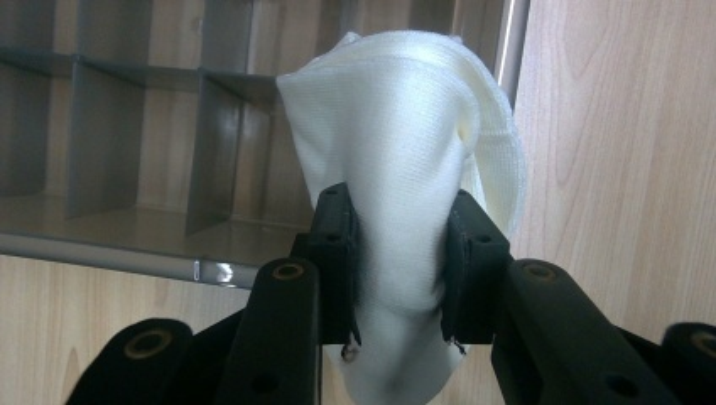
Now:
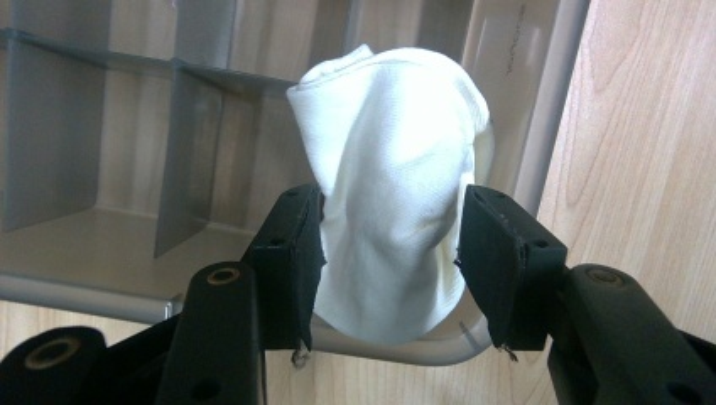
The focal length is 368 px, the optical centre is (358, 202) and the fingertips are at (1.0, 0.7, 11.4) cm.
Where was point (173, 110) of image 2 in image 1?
[199, 114]
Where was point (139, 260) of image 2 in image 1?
[172, 247]
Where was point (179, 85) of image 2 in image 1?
[205, 91]
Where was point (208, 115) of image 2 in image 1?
[230, 120]
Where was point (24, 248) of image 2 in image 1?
[80, 229]
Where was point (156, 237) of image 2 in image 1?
[185, 227]
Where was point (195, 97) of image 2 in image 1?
[218, 102]
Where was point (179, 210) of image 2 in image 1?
[205, 203]
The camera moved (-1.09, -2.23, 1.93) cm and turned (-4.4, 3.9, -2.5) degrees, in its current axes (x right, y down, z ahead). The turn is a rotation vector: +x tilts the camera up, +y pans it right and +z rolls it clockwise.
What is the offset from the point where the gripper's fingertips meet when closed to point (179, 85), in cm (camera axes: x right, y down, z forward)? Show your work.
Same point in image 1: (205, 91)
Lens distortion: small
Corrected for the turn = (205, 91) rotated by (4.4, -3.9, 2.5) degrees = (176, 48)
Shift in y = 48 − 85 = -37 px
Pixels from centre = 48 − 202 = -154 px
Depth = (focal length × move down − pixels from centre × move ahead) / shift = (368 × (-2.23) − (-154) × 1.93) / (-37) = (-820.64 − (-297.22)) / (-37) = -523.42 / (-37) = 14.1 cm
Right of the camera = (x − centre x) × depth / focal length = (179 − 358) × 14.1 / 368 = -6.9 cm
Down from the camera = (y − centre y) × depth / focal length = (85 − 202) × 14.1 / 368 = -4.5 cm
From the fingertips = (right, down, depth) − fingertips = (-6.9, -4.5, 14.1) − (1.0, 0.7, 11.4) = (-7.9, -5.2, 2.7) cm
Between the fingers? no
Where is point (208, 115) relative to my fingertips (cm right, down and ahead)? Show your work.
Same point in image 1: (230, 120)
Lens distortion: small
Corrected for the turn = (230, 120) rotated by (4.4, -3.9, 2.5) degrees = (203, 81)
Shift in y = 81 − 115 = -34 px
Pixels from centre = 81 − 202 = -121 px
Depth = (focal length × move down − pixels from centre × move ahead) / shift = (368 × (-2.23) − (-121) × 1.93) / (-34) = (-820.64 − (-233.53)) / (-34) = -587.11 / (-34) = 17.3 cm
Right of the camera = (x − centre x) × depth / focal length = (208 − 358) × 17.3 / 368 = -7.1 cm
Down from the camera = (y − centre y) × depth / focal length = (115 − 202) × 17.3 / 368 = -4.1 cm
From the fingertips = (right, down, depth) − fingertips = (-7.1, -4.1, 17.3) − (1.0, 0.7, 11.4) = (-8.1, -4.8, 5.9) cm
Between the fingers? no
